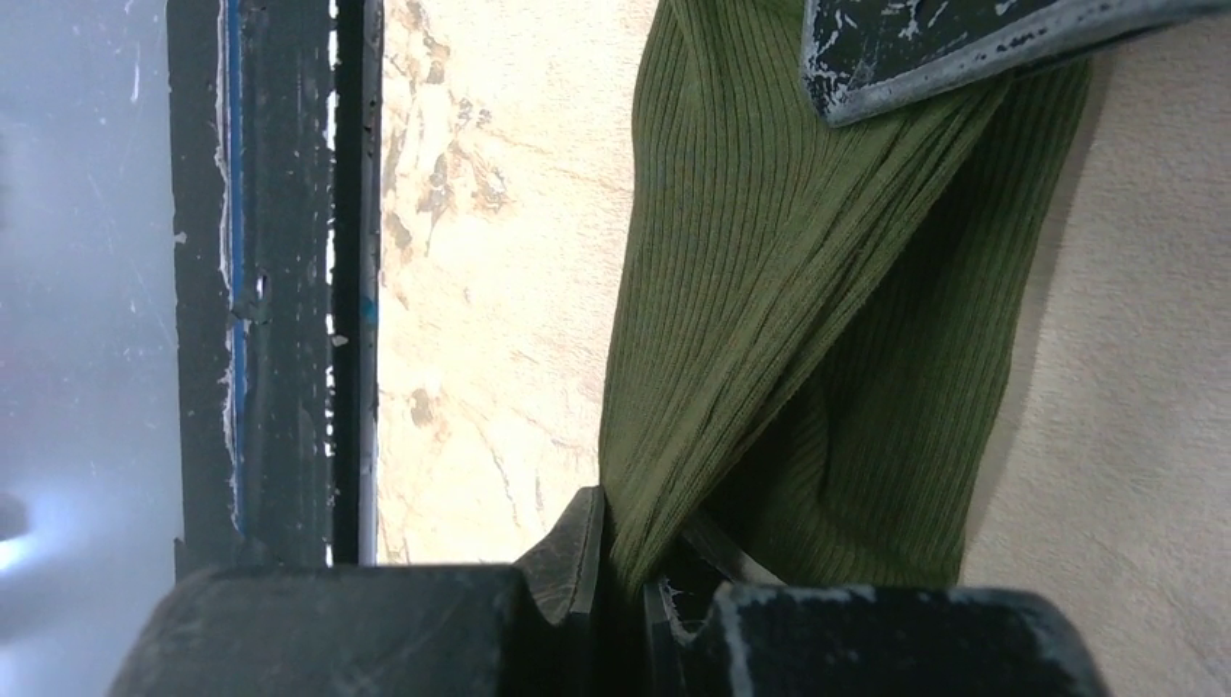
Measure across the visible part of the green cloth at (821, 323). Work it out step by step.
Real size ~ 7.5 cm
Opposite edges: (622, 280), (1009, 365)
Size in pixels = sqrt((1009 - 622)**2 + (365 - 280)**2) = 396 px
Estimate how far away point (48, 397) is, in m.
0.386
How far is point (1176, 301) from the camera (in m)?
0.099
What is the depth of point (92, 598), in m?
0.383
